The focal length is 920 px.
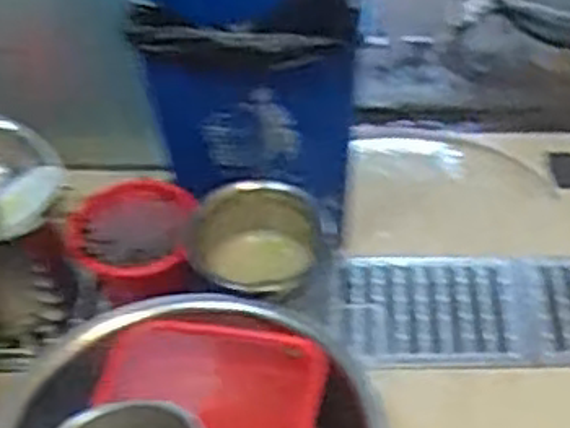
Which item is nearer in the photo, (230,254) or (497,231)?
(230,254)

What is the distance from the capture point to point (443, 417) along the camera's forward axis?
1.756 metres

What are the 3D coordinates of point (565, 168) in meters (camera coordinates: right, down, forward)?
(0.687, -0.112, 2.232)

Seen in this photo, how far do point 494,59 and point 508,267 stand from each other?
802 millimetres

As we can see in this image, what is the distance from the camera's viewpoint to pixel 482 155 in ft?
7.496

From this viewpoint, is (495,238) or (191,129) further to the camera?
(495,238)

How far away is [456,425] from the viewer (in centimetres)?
175.0

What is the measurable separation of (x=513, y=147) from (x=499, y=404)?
752 millimetres

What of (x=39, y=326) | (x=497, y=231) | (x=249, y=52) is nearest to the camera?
(x=249, y=52)

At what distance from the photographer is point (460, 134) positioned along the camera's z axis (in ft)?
7.734

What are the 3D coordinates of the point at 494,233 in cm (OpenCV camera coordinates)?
(50.7, 4.6, 220.8)

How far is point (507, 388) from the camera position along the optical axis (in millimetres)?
1783

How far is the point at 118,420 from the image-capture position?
1445 millimetres

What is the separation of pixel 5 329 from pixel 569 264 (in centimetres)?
117.7

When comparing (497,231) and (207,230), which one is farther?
(497,231)

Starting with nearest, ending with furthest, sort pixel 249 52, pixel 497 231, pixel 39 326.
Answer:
1. pixel 249 52
2. pixel 39 326
3. pixel 497 231

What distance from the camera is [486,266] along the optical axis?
1992mm

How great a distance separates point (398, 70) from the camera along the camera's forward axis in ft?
7.903

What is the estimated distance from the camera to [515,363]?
1.807 meters

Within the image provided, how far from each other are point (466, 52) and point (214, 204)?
1.025m

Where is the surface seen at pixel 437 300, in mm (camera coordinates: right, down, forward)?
(323, 182, 1929)

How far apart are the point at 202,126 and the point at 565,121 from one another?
1.077 metres

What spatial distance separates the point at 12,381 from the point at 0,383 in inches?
0.89
